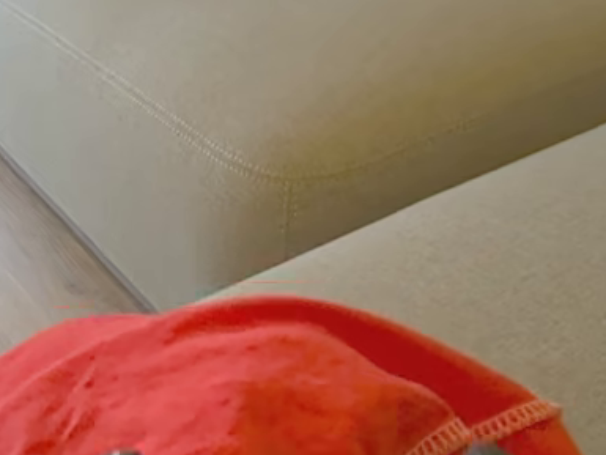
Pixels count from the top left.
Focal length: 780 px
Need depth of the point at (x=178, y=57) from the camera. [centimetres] 73.5 cm
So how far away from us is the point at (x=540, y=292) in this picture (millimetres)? 410 mm
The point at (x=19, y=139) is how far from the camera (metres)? 1.035 m
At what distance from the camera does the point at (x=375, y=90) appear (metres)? 0.649 m
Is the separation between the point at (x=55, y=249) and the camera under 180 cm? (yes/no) yes
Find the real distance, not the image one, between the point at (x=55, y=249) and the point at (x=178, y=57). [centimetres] 48.4 cm
